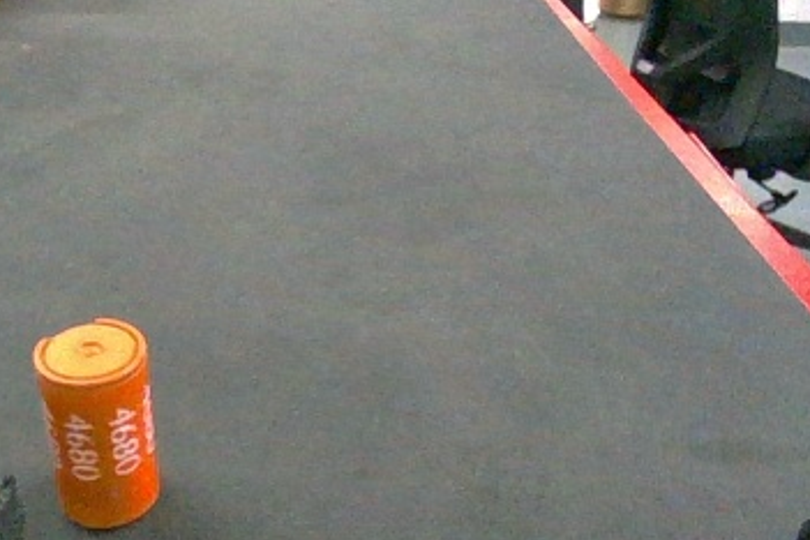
Q1. Looking at the orange cap, how wide is it (mm)?
A1. 43 millimetres

Q2. What's the camera's distance to the orange cap (mm)?
A2. 368 millimetres

Q3. Please estimate the real-world length of the orange cap, taking its longest visible dimension. [mm]
A3. 89 millimetres

